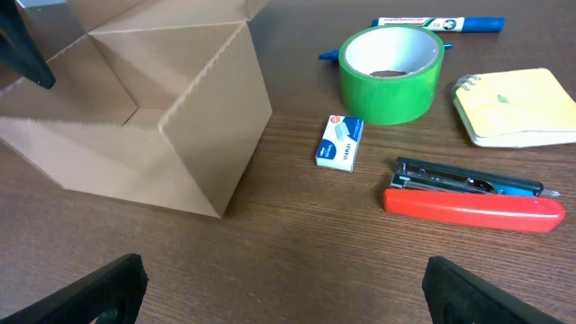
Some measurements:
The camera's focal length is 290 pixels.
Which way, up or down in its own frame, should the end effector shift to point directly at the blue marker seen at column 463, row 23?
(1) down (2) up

(2) up

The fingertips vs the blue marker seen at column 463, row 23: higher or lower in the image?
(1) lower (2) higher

(1) lower

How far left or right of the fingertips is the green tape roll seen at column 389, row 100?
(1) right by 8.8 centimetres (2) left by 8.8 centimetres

(1) right by 8.8 centimetres

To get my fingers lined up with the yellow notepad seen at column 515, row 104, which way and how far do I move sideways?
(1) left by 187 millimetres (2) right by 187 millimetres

(2) right by 187 millimetres

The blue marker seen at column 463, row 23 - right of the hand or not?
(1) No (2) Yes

(2) Yes

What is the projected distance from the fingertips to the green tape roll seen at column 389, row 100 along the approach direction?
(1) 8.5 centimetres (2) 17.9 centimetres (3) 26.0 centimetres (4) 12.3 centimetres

(2) 17.9 centimetres

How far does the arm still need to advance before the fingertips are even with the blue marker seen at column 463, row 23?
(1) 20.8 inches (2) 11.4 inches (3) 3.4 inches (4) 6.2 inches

(2) 11.4 inches

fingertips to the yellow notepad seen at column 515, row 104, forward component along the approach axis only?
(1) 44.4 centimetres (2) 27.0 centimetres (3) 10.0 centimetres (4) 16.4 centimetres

(4) 16.4 centimetres

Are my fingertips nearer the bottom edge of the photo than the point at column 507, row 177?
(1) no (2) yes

(2) yes

